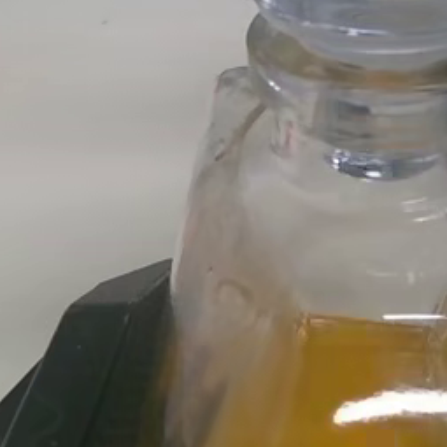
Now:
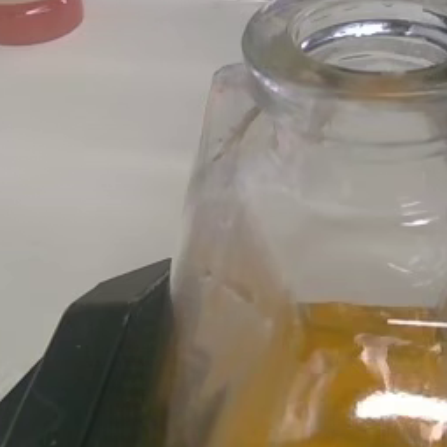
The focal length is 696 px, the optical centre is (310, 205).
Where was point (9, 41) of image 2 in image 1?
out of view
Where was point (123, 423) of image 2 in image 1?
on the gripper
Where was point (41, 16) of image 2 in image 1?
out of view
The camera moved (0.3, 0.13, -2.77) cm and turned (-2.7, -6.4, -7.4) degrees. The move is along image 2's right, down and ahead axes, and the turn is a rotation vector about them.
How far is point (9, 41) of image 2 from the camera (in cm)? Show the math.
In image 1: out of view, so can't triangulate
Depth by eye ≈ 37.1 cm
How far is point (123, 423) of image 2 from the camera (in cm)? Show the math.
In image 1: it moves with the camera, so can't triangulate
Depth by eye ≈ 6.5 cm
